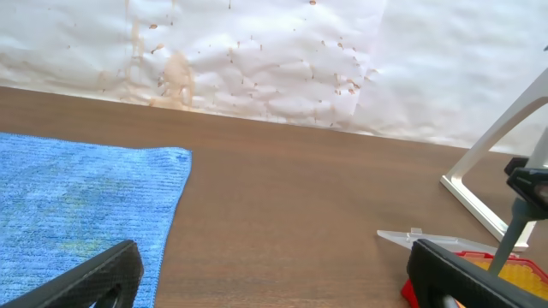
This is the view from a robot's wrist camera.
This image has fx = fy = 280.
The range from the camera to the square blue cloth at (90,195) is 33.5 cm.
For the fingers to line up with the square blue cloth, the hand should shift 22.9 cm left.
